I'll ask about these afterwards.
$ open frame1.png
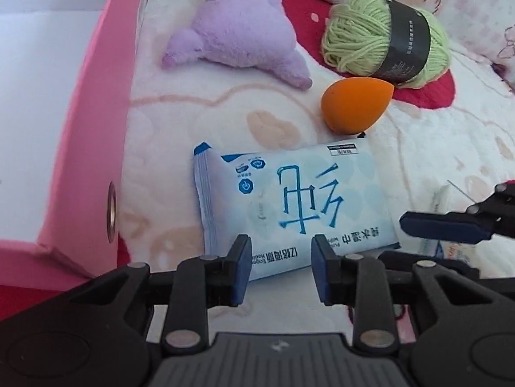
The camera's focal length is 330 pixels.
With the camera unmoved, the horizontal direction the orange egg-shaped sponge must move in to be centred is left.
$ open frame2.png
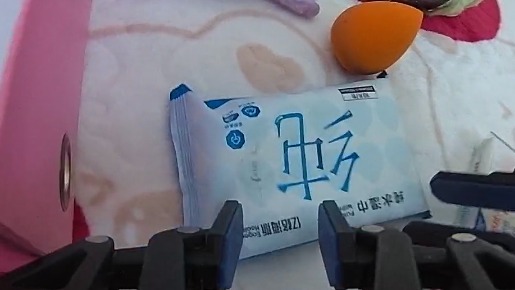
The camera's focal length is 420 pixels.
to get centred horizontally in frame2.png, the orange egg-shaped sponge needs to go left.
